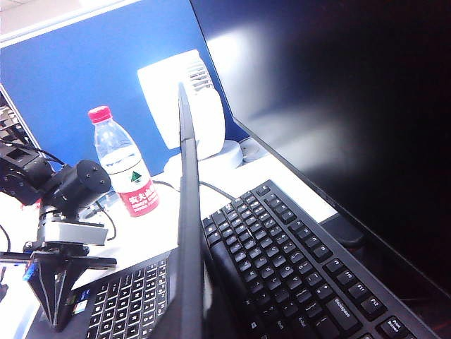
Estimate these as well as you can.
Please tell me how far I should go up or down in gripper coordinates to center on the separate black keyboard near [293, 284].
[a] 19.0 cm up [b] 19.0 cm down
[b] 19.0 cm down
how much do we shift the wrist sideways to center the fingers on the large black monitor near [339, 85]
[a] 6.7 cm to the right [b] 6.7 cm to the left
[a] 6.7 cm to the right
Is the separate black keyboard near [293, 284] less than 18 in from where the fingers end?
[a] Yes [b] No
[a] Yes
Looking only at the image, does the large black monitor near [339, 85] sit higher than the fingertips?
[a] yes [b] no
[a] yes
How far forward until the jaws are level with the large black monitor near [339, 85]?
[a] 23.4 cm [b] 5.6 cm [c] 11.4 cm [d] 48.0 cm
[c] 11.4 cm
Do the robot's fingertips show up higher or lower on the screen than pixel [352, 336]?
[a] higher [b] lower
[a] higher
